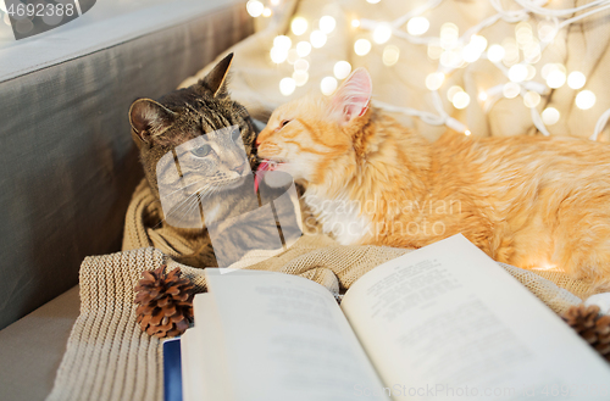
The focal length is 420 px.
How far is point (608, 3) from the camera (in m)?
0.427
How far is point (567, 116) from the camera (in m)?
0.480
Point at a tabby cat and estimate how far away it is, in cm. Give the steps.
Location: (203, 166)
Edge pixels: (181, 90), (227, 259)
Size in the image = √((227 − 181)² + (259 − 90)²) = 175 px
Physical size ≈ 17.1 cm
Depth = focal length × physical size ÷ size in the image = 420 × 17.1 ÷ 175 = 41.0 cm
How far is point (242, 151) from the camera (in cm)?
41.9
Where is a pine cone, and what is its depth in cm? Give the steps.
Location: (164, 302)
Edge pixels: (161, 266), (166, 335)
Size in the image = √((166 − 161)² + (335 − 266)²) = 69 px
Physical size ≈ 5.4 cm
Depth = focal length × physical size ÷ size in the image = 420 × 5.4 ÷ 69 = 32.9 cm
